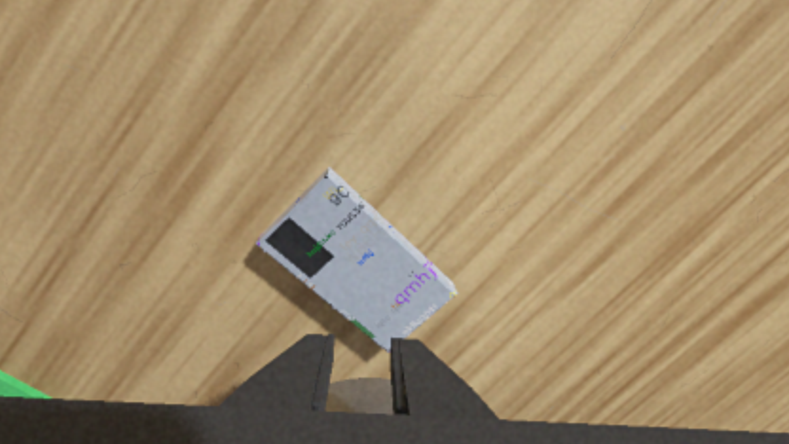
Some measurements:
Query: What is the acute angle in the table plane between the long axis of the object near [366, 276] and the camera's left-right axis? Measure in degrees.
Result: 47 deg
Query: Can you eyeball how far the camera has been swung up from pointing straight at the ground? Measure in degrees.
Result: 23 deg
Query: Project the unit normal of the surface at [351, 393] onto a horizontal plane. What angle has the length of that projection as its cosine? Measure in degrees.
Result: 20 deg
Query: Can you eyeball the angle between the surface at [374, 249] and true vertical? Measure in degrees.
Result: 90 deg
